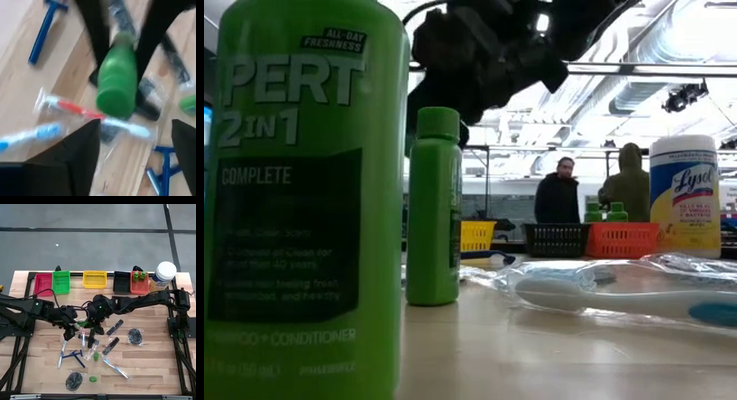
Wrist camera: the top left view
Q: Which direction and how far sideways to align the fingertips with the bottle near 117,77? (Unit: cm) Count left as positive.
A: 1.2
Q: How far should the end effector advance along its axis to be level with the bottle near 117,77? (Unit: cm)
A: 0.7
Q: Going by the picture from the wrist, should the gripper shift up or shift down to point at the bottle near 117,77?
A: up
